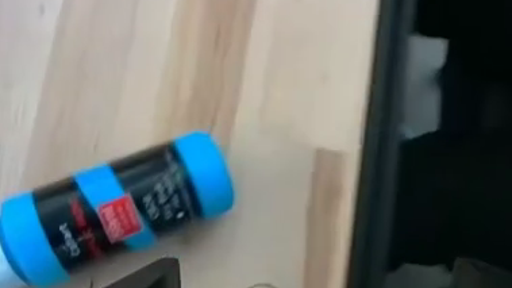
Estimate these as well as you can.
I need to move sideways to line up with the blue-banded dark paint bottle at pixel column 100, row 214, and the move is 0.070m to the left.
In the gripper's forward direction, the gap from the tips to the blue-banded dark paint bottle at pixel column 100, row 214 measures 0.039m.
